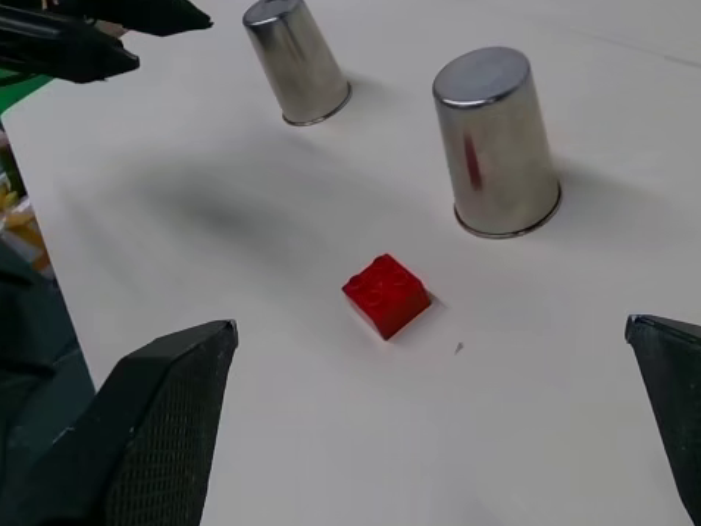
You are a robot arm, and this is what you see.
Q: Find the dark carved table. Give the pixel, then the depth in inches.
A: I can't find the dark carved table in this picture.
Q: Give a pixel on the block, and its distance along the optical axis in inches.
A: column 385, row 294, 10.7 inches
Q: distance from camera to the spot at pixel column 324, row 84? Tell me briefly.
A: It's about 16.8 inches away.
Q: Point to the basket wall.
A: I don't see any basket wall in this image.
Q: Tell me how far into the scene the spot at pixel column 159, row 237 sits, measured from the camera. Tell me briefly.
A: It's 15.7 inches away.
